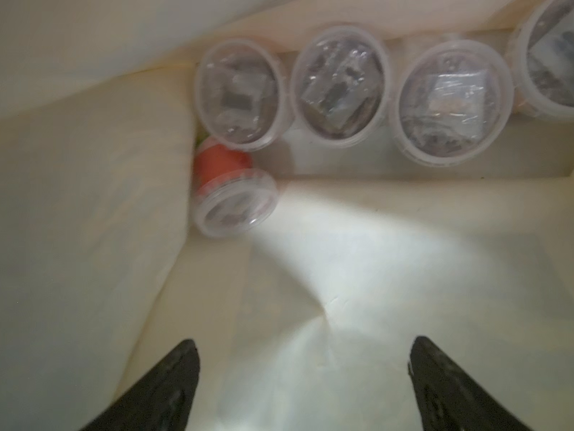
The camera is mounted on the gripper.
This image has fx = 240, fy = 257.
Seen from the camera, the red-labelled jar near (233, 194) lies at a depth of 19 cm.
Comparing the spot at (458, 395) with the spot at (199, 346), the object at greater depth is the spot at (199, 346).
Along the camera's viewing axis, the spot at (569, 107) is 12 cm out.
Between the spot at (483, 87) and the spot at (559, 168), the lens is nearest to the spot at (483, 87).
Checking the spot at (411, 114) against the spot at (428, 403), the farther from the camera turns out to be the spot at (411, 114).
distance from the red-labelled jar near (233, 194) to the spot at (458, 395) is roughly 16 cm
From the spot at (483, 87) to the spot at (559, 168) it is 11 cm.
